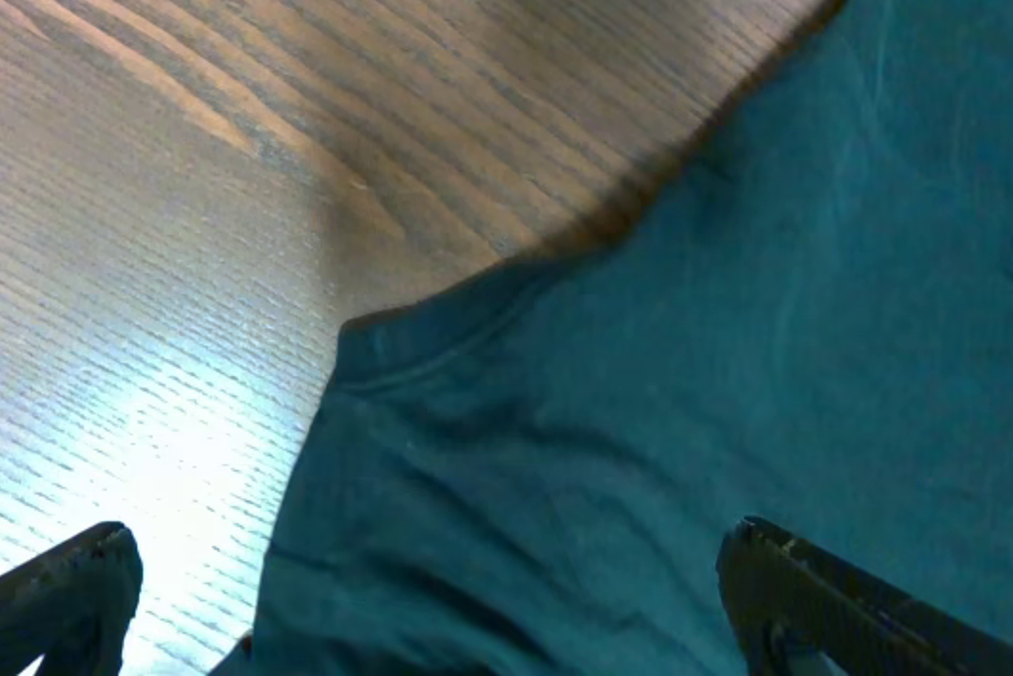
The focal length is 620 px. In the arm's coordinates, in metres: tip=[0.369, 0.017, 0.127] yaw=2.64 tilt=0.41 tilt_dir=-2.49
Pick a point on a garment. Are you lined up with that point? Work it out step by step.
Garment: at (767, 363)
Going straight down, the gripper lands at: (365, 392)
Offset right in the picture: about 0.162 m
Offset up in the picture: about 0.009 m
Picture right, in the arm's axes = (cos(yaw), sin(yaw)) = (cos(2.64), sin(2.64)) = (-0.877, 0.481)
Picture up, in the arm's axes = (-sin(yaw), cos(yaw)) = (-0.481, -0.877)
Move = offset right * picture right + offset up * picture up = 0.162 * (-0.877, 0.481) + 0.009 * (-0.481, -0.877) = (-0.146, 0.070) m
New position = tip + move = (0.369, 0.017) + (-0.146, 0.070) = (0.223, 0.087) m
Distance to move = sqrt((-0.146)^2 + 0.070^2) = 0.162 m
Lined up (within 0.02 m)? 0.162 >= 0.02, so no
